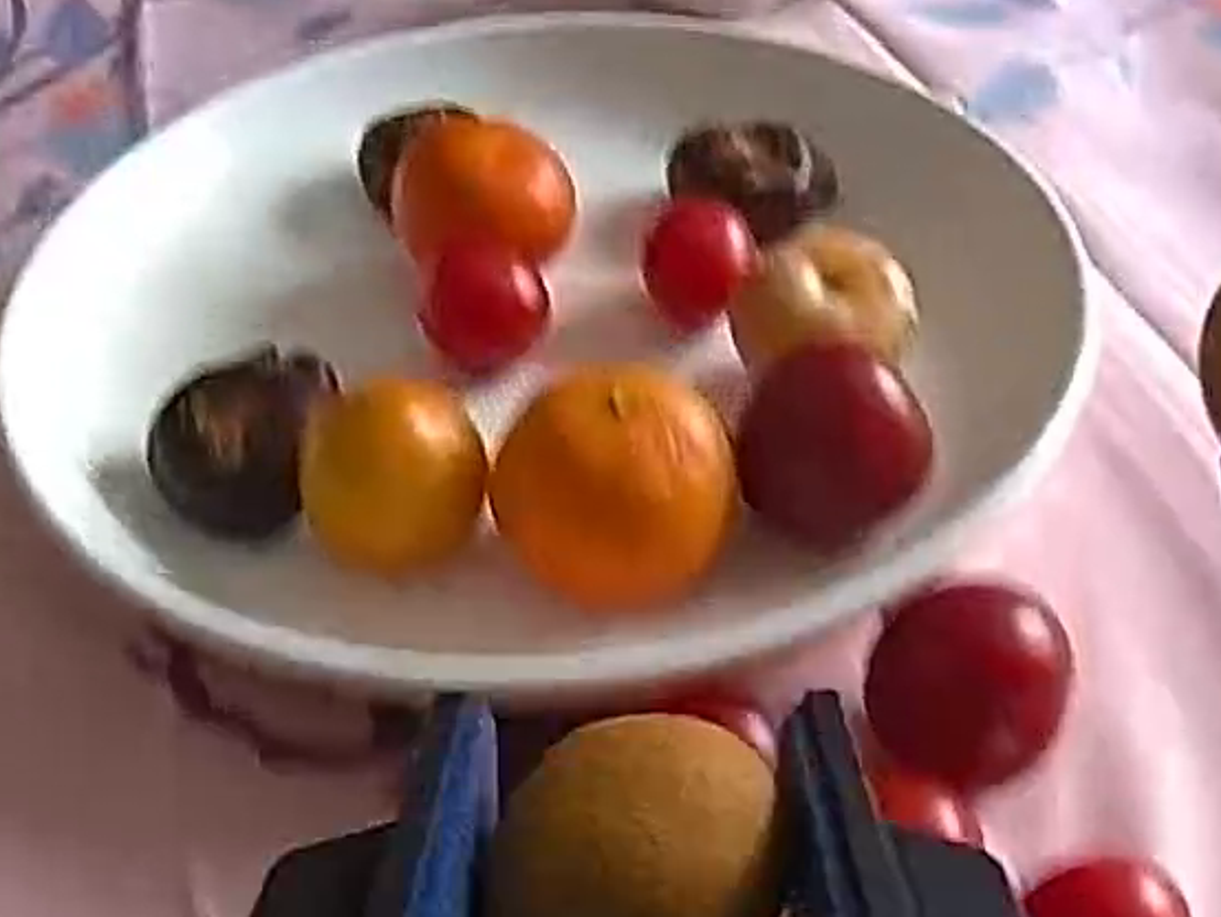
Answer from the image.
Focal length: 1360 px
Prompt: Is the white plate at pixel (x=228, y=239) on the right-hand or left-hand side of the round orange citrus fruit at pixel (x=620, y=468) in this picture?
Response: left

Prompt: Given a maximum jaw aperture of 10 cm, is the round orange citrus fruit at pixel (x=620, y=468) too wide to be grasped between the jaws?
Response: no

Prompt: Going by the photo, to move the round orange citrus fruit at pixel (x=620, y=468) to where the dark wrinkled fruit at pixel (x=228, y=437) is, would you go right or left?
Response: left

Prompt: The white plate at pixel (x=228, y=239) is where the round orange citrus fruit at pixel (x=620, y=468) needs to go. Does it have to move closer to the camera or farther from the camera?
Response: farther

